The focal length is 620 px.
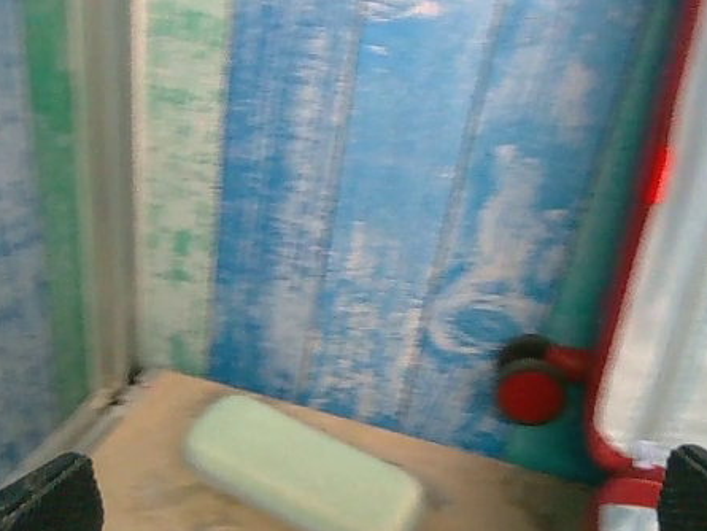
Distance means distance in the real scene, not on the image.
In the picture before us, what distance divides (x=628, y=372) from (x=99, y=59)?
424 millimetres

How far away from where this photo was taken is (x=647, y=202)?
337mm

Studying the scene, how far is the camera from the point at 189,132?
50.1cm

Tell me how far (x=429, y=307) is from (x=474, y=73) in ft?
0.623

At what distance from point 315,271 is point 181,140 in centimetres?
15.1

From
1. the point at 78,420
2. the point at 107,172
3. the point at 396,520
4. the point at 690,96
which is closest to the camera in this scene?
the point at 690,96

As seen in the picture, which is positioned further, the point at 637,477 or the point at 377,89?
the point at 377,89

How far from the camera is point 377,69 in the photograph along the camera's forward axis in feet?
1.480

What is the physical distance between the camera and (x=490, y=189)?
46.7 cm

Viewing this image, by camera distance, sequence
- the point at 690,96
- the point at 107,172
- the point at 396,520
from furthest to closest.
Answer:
the point at 107,172
the point at 396,520
the point at 690,96

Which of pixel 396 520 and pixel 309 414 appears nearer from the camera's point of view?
pixel 396 520

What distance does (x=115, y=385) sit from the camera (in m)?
0.587

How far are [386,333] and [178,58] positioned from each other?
0.277m

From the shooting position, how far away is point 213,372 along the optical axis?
1.951 ft

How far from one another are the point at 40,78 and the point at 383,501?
0.371m

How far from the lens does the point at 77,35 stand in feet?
1.460

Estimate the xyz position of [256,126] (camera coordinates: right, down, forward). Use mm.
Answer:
(-75, -109, 489)

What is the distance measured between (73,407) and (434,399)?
12.81 inches

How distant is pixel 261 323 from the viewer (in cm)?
56.2

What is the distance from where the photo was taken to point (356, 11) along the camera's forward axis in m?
0.438

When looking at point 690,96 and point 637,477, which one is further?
point 637,477

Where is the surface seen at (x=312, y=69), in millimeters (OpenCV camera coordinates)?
(-30, -145, 461)

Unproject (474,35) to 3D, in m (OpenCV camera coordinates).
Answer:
(0.084, -0.159, 0.428)
